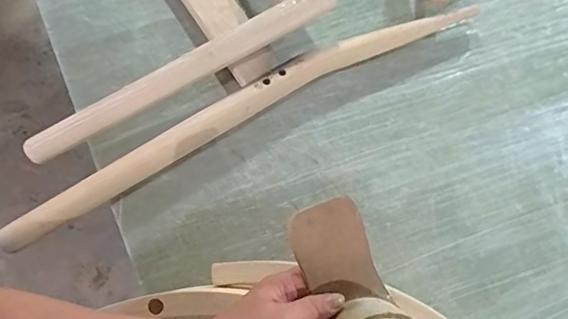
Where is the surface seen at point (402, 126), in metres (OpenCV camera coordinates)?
(0.155, -0.042, 0.629)

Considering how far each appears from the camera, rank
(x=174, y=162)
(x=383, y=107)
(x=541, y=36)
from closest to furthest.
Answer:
(x=174, y=162), (x=383, y=107), (x=541, y=36)

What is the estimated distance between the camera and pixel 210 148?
591 millimetres

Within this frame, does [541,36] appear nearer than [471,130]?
No

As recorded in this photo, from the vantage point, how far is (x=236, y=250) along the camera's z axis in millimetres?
539

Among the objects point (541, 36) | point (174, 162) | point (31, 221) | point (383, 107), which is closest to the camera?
point (31, 221)

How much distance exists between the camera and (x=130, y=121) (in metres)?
0.578

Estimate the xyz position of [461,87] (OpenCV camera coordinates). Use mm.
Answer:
(241, -97, 663)

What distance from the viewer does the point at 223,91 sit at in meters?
0.643

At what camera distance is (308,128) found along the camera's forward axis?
2.034 feet

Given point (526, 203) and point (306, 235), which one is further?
point (526, 203)

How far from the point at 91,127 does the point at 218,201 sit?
176mm

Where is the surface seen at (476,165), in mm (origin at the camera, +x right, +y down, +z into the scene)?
(245, 9, 611)

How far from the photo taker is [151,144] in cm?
54.8

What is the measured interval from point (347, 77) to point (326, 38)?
0.239 feet

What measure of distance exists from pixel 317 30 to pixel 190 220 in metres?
0.330

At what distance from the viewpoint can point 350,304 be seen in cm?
37.6

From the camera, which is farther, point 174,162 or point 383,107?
point 383,107

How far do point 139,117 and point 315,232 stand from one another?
0.310 meters

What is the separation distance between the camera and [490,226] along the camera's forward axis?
57.4 cm

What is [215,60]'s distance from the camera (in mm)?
587

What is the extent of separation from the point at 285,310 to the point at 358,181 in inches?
10.61

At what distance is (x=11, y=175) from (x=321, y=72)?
1.255 metres
